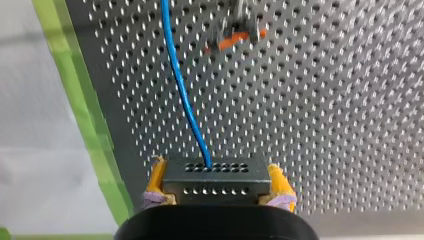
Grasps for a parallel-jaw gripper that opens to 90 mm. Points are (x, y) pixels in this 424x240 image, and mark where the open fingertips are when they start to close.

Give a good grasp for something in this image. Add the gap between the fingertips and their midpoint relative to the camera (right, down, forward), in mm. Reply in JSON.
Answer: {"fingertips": [[233, 5], [239, 54]], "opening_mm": 34, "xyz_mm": [16, -69, 214]}

